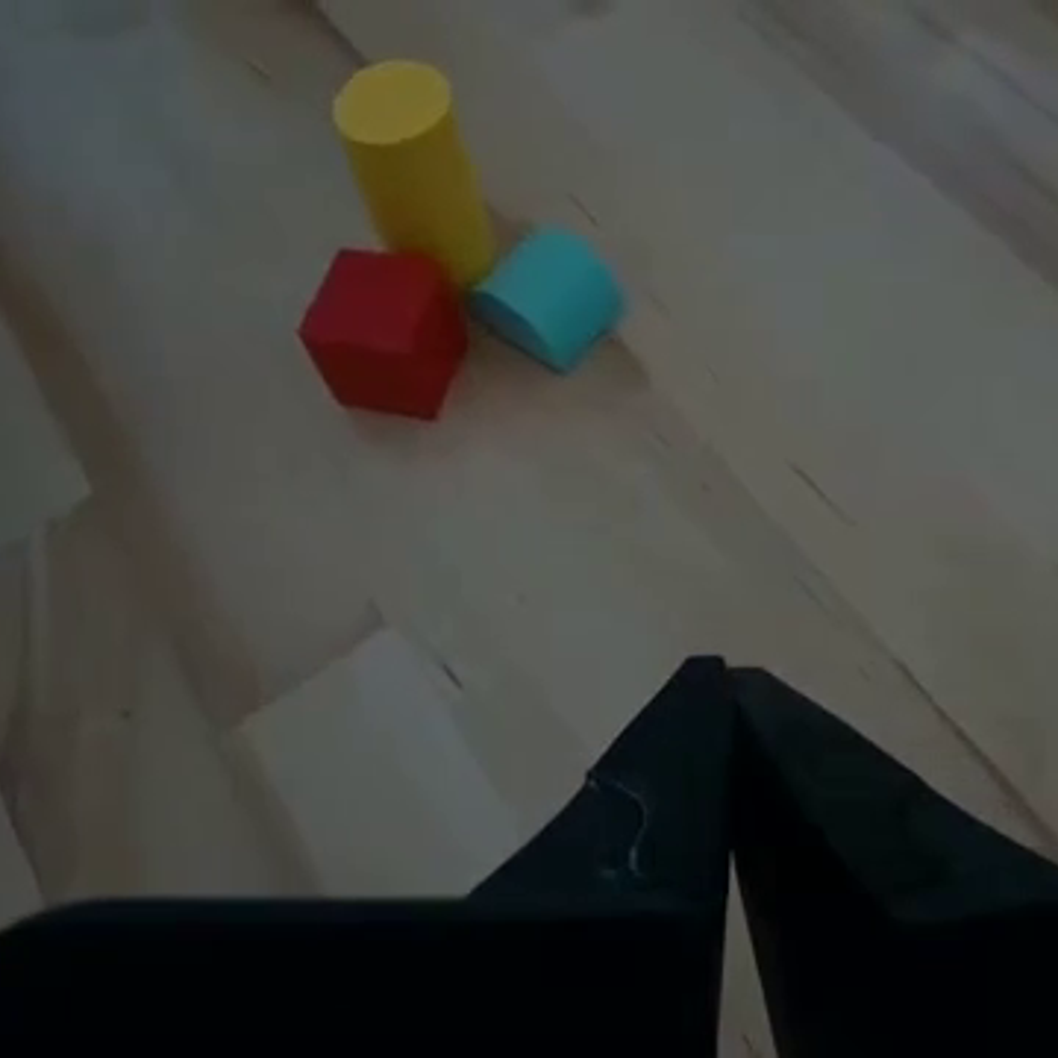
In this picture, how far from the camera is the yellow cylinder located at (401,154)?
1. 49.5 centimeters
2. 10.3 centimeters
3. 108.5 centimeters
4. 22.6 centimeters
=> 4. 22.6 centimeters
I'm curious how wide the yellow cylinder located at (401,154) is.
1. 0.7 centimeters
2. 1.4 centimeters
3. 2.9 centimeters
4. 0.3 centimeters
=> 3. 2.9 centimeters
